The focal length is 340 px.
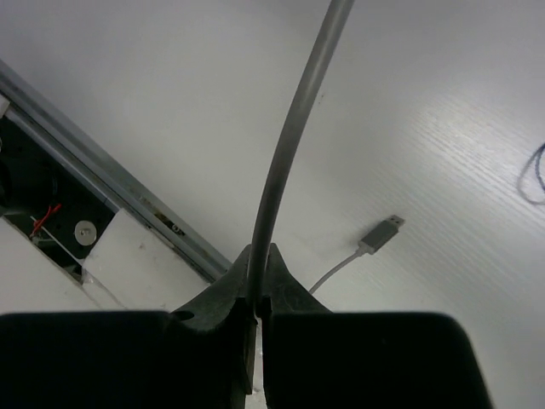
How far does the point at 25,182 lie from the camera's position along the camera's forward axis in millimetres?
359

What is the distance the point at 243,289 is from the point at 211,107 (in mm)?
296

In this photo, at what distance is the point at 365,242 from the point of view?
1.006 ft

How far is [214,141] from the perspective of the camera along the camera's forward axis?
0.354m

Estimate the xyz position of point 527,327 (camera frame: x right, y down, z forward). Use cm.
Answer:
(22.3, 10.6, 29.2)

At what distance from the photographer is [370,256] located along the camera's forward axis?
1.054 feet

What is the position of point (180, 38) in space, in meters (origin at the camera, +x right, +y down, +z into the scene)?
(-0.101, -0.180, 0.357)

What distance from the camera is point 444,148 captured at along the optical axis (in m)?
0.302

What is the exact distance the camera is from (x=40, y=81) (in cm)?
40.3

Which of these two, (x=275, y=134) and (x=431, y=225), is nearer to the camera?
(x=431, y=225)

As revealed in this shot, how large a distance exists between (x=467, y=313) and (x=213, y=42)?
363 mm

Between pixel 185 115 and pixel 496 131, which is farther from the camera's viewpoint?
pixel 185 115

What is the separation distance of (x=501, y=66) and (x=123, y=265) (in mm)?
426

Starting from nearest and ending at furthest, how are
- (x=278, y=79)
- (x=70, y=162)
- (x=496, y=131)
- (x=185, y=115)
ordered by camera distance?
1. (x=496, y=131)
2. (x=278, y=79)
3. (x=185, y=115)
4. (x=70, y=162)

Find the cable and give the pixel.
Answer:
(294,128)

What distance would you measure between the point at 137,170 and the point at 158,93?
0.291 feet

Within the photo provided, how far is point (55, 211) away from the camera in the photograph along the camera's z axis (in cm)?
39.7

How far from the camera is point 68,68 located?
1.288 feet
